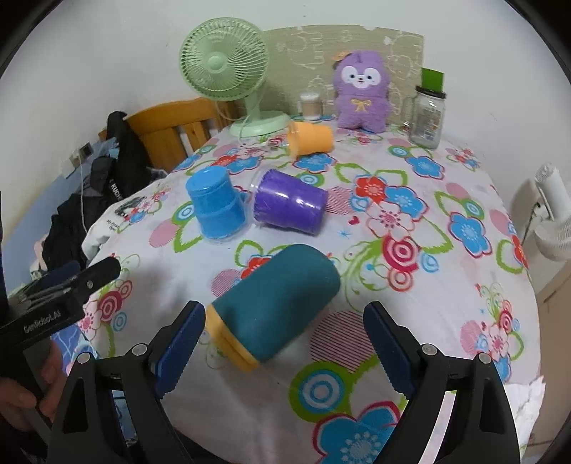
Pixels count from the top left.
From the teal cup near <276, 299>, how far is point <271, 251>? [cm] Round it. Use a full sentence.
The distance of the teal cup near <276, 299> from point <271, 251> is about 11 cm.

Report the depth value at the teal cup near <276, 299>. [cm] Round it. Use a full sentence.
From the viewpoint of this photo, the teal cup near <276, 299> is 16 cm away.

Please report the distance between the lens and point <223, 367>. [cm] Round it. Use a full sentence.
The depth of point <223, 367> is 18 cm.

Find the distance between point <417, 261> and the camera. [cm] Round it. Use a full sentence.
Along the camera's viewing axis, point <417, 261> is 22 cm out.

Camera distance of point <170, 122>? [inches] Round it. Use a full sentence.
Point <170, 122> appears at a camera distance of 27 in.

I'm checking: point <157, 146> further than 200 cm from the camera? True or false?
False.

